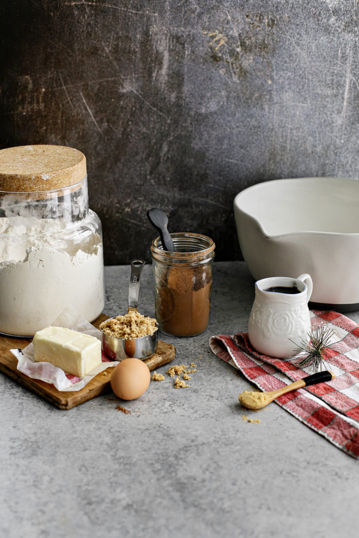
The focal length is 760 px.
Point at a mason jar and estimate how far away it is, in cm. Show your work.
Pixel: (183, 284)
Endpoints: (181, 336), (185, 233)
Apparent size = sqrt((185 - 181)**2 + (336 - 233)**2) = 103 px
Real size ~ 13.4 cm
Distance = focal length * real size / apparent size = 760 * 13.4 / 103 = 98.9 cm
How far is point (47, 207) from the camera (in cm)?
93.8
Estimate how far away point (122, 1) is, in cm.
108.5
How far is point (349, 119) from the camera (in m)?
1.188
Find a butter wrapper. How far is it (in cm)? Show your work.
Pixel: (54, 371)
Endpoints: (27, 376), (99, 330)
Apparent size = sqrt((99 - 27)**2 + (376 - 330)**2) = 85 px
Real size ~ 10.1 cm
Distance = focal length * real size / apparent size = 760 * 10.1 / 85 = 90.3 cm
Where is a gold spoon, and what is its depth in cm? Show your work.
Pixel: (273, 395)
Endpoints: (242, 403), (332, 373)
Apparent size = sqrt((332 - 242)**2 + (403 - 373)**2) = 95 px
Real size ~ 10.8 cm
Distance = focal length * real size / apparent size = 760 * 10.8 / 95 = 86.4 cm
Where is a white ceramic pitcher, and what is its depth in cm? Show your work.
Pixel: (280, 315)
Endpoints: (269, 356), (290, 277)
Apparent size = sqrt((290 - 269)**2 + (356 - 277)**2) = 82 px
Real size ~ 9.9 cm
Distance = focal length * real size / apparent size = 760 * 9.9 / 82 = 91.8 cm
